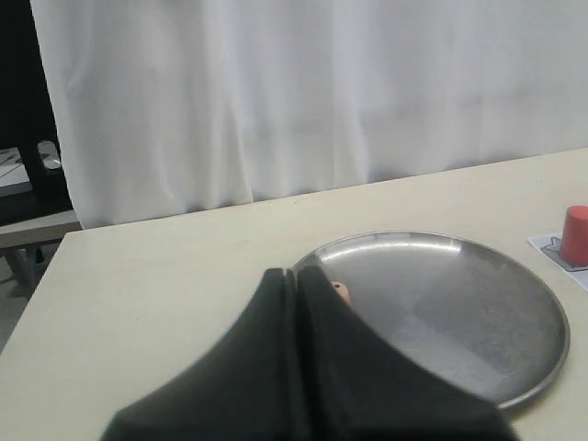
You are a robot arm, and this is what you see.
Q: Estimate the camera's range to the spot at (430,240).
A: ~526 mm
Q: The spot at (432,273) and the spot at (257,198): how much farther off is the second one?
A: ~224 mm
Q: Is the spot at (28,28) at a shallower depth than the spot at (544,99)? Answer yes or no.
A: yes
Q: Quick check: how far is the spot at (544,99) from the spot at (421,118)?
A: ~205 mm
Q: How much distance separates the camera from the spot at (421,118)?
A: ~705 mm
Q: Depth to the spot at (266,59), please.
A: ~617 mm
